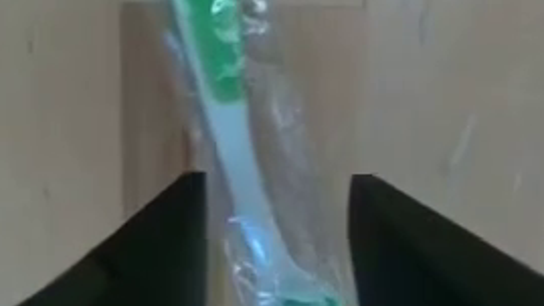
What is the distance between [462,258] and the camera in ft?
0.257

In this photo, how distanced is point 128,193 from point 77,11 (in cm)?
3.4

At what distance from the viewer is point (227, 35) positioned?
0.113 m

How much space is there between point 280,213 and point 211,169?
1.6 centimetres

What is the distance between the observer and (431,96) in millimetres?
123

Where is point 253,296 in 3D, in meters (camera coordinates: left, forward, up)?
(0.004, 0.131, -0.028)

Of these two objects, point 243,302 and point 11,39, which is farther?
point 243,302

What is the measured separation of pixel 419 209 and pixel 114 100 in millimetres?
55

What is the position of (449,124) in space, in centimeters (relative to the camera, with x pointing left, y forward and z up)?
(-3.3, 12.5, 0.6)

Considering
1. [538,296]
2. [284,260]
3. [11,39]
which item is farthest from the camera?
[284,260]

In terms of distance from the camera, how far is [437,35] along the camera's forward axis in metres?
0.119

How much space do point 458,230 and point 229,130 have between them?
0.047 metres

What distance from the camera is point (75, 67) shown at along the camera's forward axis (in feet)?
0.366

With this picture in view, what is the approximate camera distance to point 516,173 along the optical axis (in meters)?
0.130

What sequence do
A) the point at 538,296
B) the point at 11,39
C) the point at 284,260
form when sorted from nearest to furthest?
the point at 538,296 < the point at 11,39 < the point at 284,260

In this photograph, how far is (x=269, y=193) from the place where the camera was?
12.4cm

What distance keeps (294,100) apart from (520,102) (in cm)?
4.3

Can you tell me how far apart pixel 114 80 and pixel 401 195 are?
52mm

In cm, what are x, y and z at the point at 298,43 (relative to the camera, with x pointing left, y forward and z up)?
(-0.4, 11.6, 1.9)

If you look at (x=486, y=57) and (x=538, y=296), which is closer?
(x=538, y=296)

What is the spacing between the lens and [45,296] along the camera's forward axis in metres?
0.066

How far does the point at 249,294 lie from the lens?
0.131m
